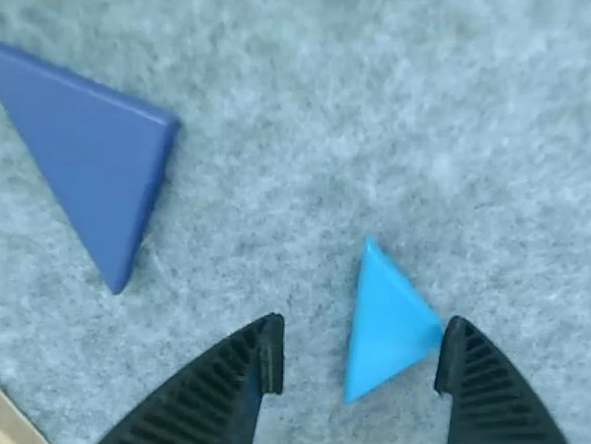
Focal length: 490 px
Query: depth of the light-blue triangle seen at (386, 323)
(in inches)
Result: The camera is 5 inches from the light-blue triangle seen at (386, 323).
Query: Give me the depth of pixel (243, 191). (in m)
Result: 0.12 meters from the camera.
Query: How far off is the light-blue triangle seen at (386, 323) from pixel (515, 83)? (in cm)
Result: Close to 6 centimeters.
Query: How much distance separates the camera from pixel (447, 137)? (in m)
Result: 0.12 meters, roughly.
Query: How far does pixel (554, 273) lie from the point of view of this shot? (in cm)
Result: About 12 centimeters.
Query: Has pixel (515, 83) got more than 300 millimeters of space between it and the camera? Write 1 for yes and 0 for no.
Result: 0
